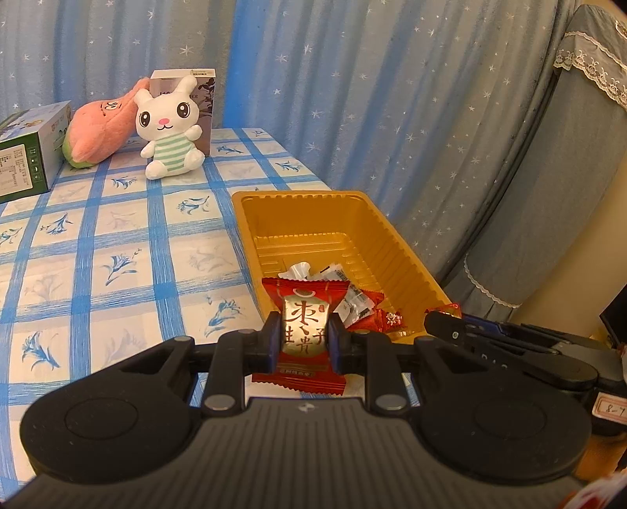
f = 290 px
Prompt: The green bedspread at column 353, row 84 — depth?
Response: I don't see the green bedspread anywhere in the frame.

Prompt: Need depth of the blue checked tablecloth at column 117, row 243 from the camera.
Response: From the look of it, the blue checked tablecloth at column 117, row 243 is 35.9 cm from the camera.

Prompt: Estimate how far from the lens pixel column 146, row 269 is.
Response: The distance from the camera to pixel column 146, row 269 is 34.2 cm.

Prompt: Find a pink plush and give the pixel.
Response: column 102, row 132

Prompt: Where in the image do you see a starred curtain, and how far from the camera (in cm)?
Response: column 372, row 78, 71.9 cm

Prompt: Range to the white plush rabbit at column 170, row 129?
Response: The distance between the lens and the white plush rabbit at column 170, row 129 is 45.4 cm.

